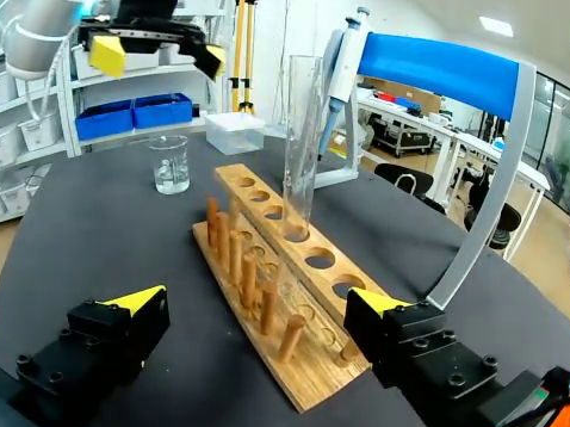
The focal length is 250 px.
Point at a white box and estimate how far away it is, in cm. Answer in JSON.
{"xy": [234, 131], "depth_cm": 52.5}
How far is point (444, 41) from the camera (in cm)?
346.0
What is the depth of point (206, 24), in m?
1.653
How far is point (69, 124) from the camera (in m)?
1.310
